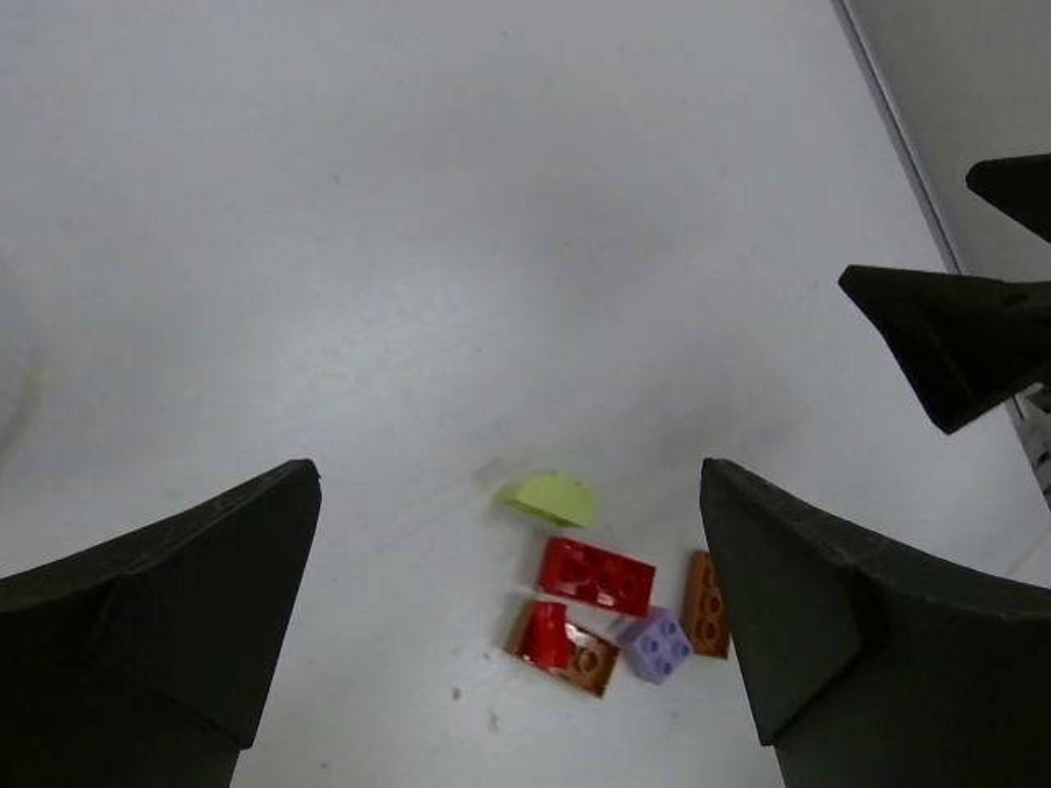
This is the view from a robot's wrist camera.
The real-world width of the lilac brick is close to 3.8 centimetres.
